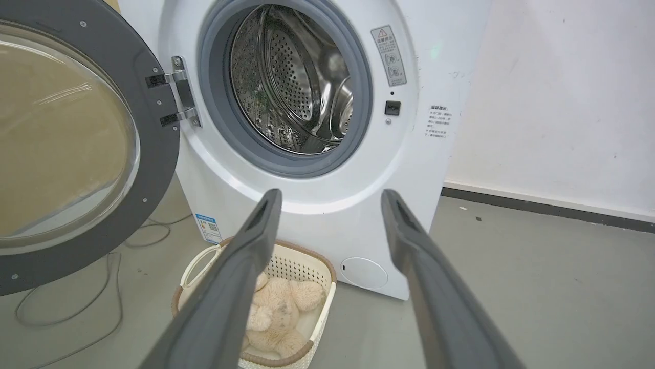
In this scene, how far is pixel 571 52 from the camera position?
63.8 centimetres

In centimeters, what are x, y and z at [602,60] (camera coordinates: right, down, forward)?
(74.1, -33.4, 62.3)

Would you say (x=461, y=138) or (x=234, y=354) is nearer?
(x=234, y=354)

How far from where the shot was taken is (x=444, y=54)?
316 mm

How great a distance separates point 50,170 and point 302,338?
51.7 cm

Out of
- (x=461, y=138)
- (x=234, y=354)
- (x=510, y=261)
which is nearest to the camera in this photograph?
(x=234, y=354)

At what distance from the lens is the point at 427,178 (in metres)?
0.415

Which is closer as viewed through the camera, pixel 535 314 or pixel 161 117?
pixel 161 117

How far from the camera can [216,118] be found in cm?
52.1

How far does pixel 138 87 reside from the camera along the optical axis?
0.420m

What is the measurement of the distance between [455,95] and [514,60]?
0.558m

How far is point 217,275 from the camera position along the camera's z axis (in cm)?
6.9

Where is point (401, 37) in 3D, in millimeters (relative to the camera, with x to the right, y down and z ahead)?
(102, -200, 336)

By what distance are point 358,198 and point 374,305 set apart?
318mm

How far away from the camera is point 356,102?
1.320ft

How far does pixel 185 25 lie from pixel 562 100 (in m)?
0.981

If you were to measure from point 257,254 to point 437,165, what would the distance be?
0.376 meters

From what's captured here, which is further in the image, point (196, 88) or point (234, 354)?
point (196, 88)

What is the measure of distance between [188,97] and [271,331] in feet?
1.638

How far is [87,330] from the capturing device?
0.571m

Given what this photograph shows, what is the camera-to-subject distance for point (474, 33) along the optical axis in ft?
0.964

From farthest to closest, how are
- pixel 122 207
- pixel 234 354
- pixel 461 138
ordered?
pixel 461 138
pixel 122 207
pixel 234 354

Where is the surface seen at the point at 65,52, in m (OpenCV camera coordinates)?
(-0.366, -0.184, 0.325)
